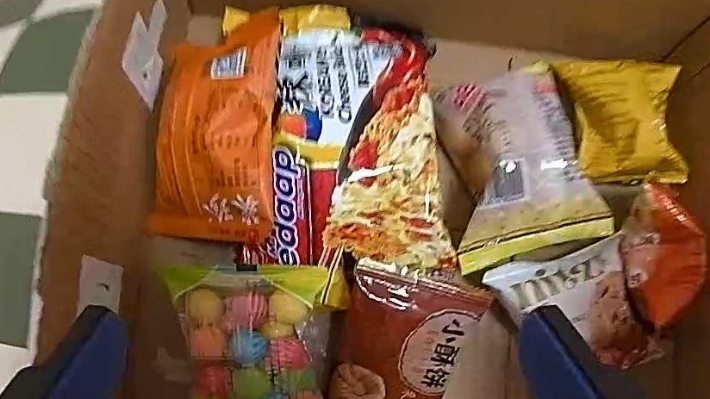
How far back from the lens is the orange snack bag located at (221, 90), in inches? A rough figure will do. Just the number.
9
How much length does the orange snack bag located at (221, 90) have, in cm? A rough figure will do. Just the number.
10
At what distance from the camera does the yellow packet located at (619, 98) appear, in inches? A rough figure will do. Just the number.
10
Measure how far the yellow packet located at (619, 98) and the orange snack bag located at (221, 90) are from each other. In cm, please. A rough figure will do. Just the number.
22
